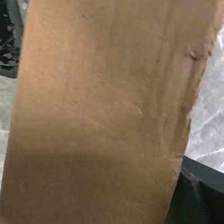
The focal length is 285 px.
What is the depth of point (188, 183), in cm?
8.7
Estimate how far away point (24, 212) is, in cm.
9.3
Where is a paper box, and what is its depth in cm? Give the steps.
Location: (101, 112)
Edges: (16, 90), (190, 116)
Span in pixels = √((190 - 16)² + (116 - 90)²) = 176 px
Real span ≈ 5.0 cm
Distance = focal length · real span / span in pixels = 285 · 5.0 / 176 = 8.1 cm
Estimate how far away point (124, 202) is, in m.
0.09
